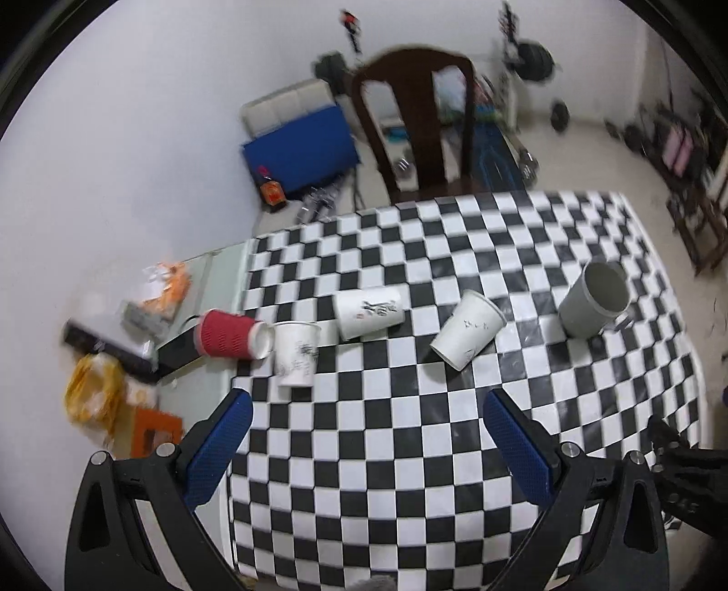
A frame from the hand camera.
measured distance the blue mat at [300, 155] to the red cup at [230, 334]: 34 inches
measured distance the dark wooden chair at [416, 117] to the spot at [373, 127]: 6 inches
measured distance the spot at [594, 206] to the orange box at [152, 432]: 37 inches
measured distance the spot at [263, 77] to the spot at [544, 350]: 64 inches
